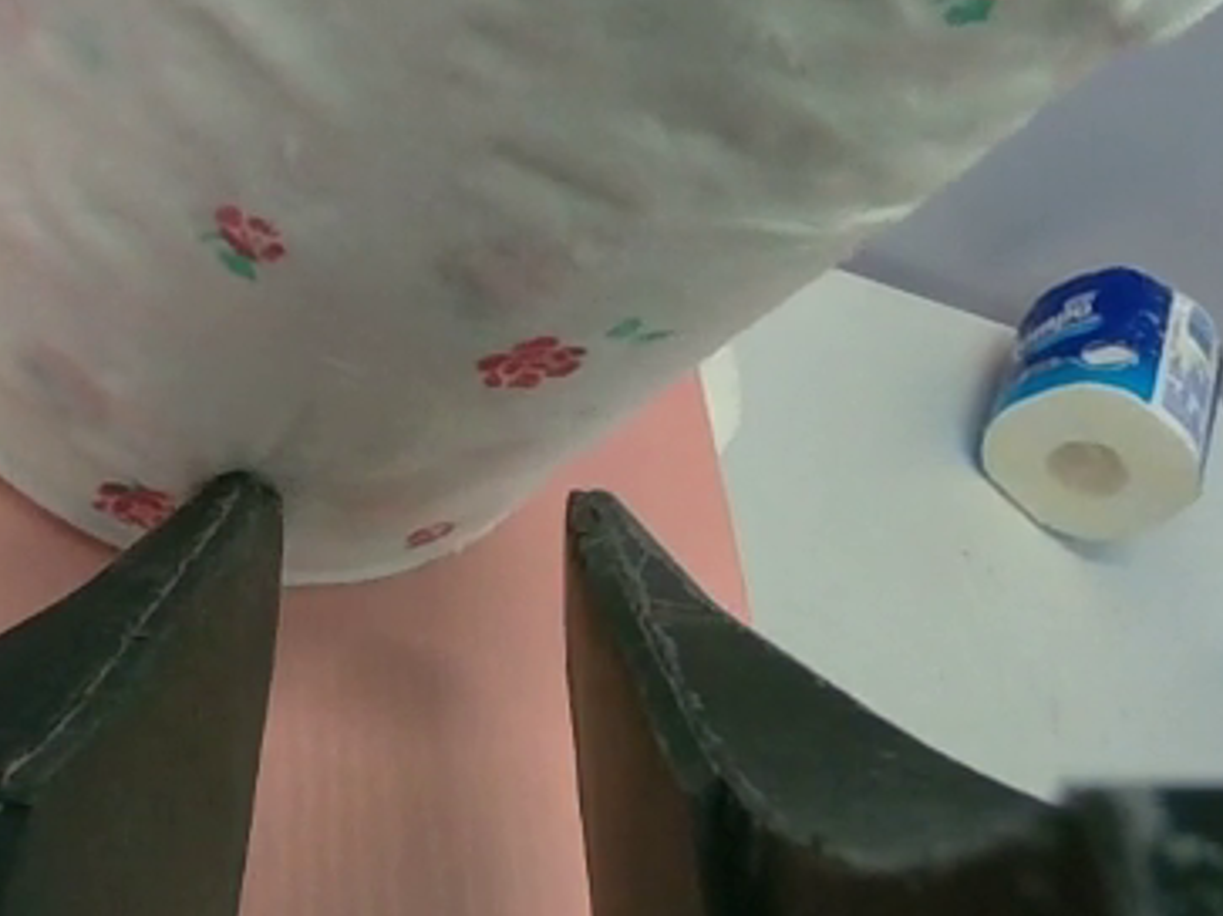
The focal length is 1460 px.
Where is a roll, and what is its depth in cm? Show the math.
Position in the image: (1100, 415)
Opposite edges: (1066, 532), (1156, 282)
Size in the image = sqrt((1156 - 1066)^2 + (532 - 282)^2) = 266 px
Real size: about 14.6 cm
Distance from the camera = focal length * real size / size in the image = 1460 * 14.6 / 266 = 80.1 cm
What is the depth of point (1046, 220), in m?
0.822
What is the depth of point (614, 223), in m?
0.102
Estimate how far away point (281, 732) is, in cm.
15.4
